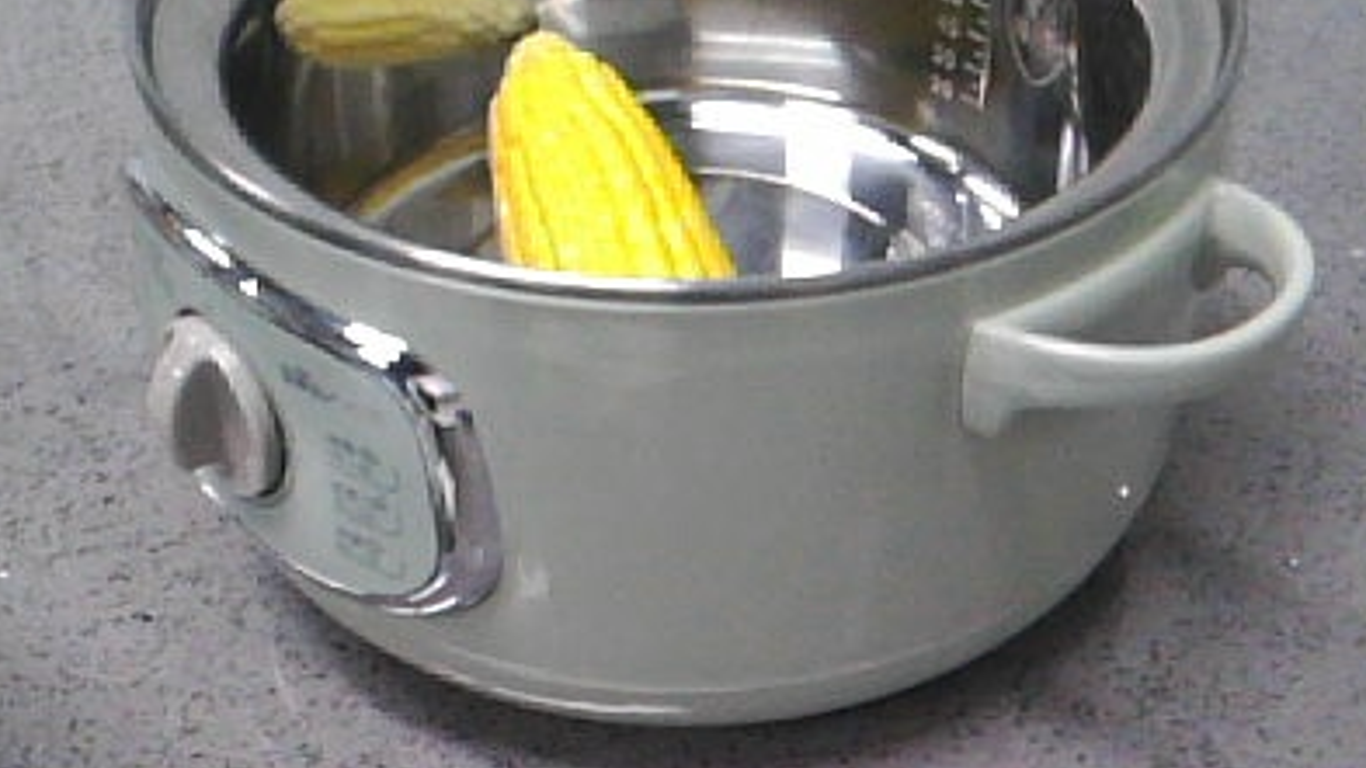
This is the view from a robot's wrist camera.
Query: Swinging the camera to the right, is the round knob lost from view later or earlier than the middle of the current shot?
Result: earlier
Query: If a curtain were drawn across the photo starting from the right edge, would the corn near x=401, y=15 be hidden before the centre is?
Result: no
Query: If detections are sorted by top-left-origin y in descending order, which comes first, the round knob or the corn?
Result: the round knob
